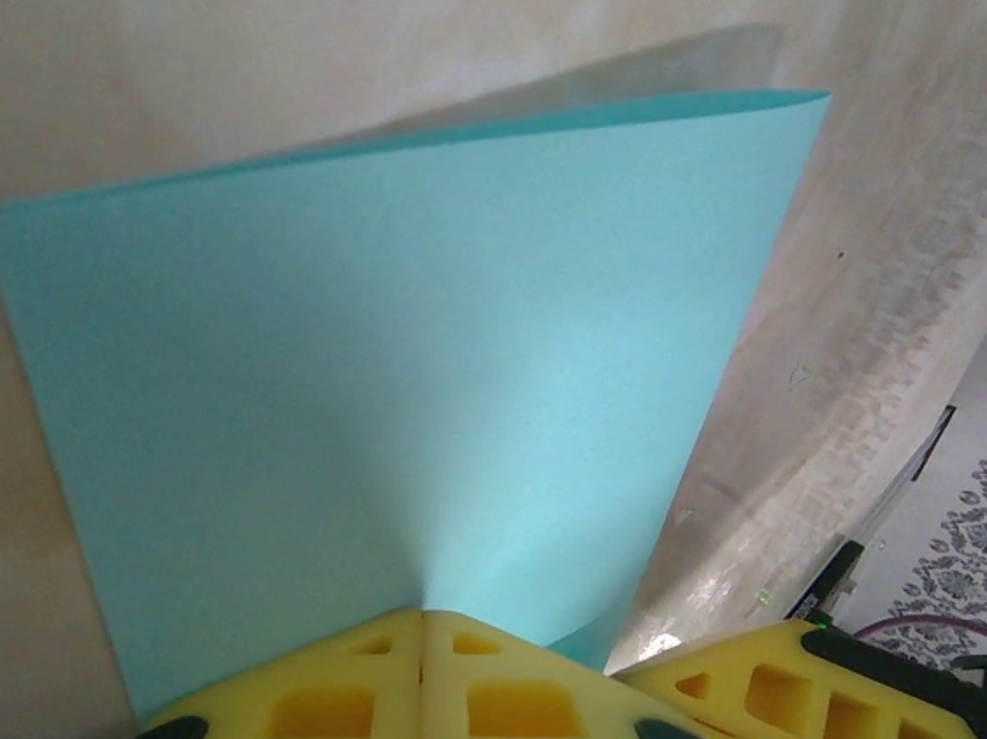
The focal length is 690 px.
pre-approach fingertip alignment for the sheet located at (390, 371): 0.3 cm left, 4.5 cm up
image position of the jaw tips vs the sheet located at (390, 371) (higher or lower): lower
